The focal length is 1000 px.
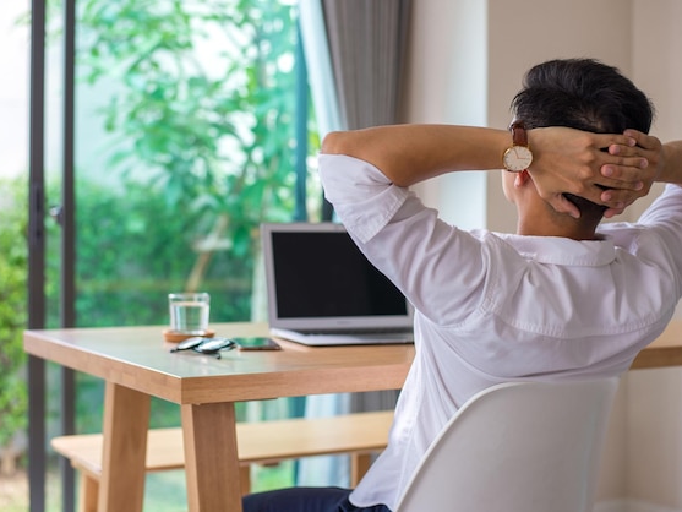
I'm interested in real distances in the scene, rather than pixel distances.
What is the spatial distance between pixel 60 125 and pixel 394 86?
114 cm

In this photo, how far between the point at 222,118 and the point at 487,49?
44.9 inches

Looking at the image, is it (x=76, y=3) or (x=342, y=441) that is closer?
(x=342, y=441)

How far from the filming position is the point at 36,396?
3.08 meters

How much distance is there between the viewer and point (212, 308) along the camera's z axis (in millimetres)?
3764

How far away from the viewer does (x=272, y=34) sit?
3.76 m

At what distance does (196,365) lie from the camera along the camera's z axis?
167 centimetres

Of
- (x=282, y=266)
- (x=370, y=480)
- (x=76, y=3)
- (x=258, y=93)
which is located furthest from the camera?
(x=258, y=93)

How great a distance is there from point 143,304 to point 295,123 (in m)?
0.87

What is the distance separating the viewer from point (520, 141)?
1218mm

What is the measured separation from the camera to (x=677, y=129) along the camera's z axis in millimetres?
3248

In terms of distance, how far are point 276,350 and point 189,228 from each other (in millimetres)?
1944

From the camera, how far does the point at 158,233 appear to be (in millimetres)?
3744

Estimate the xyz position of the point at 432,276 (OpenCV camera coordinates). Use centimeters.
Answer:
(10, 2, 113)

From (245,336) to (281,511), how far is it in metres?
0.76

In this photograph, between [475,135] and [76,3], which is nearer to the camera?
[475,135]

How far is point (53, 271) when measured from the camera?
11.0ft

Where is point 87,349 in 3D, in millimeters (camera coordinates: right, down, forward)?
(-489, 181, 1923)

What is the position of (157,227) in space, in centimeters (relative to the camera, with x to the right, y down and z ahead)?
(-69, -11, 375)

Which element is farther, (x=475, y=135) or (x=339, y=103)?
(x=339, y=103)

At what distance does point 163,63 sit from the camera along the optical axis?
3723 millimetres

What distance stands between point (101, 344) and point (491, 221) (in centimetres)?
152

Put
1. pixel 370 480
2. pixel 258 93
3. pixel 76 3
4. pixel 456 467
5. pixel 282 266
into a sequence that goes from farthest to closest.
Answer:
pixel 258 93 > pixel 76 3 > pixel 282 266 > pixel 370 480 > pixel 456 467
